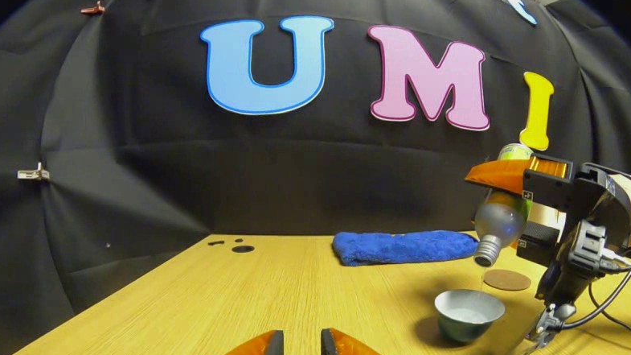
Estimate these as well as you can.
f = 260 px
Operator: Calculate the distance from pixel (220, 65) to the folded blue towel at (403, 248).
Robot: Roughly 656 mm in a straight line.
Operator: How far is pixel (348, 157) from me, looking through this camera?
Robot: I'd estimate 643 mm.
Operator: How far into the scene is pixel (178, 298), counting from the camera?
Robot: Depth: 296 mm.
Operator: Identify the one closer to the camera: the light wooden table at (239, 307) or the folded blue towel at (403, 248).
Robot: The light wooden table is closest.
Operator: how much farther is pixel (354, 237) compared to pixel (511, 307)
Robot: That's about 360 mm.
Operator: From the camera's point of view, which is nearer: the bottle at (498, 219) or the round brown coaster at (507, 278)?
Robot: It's the bottle.
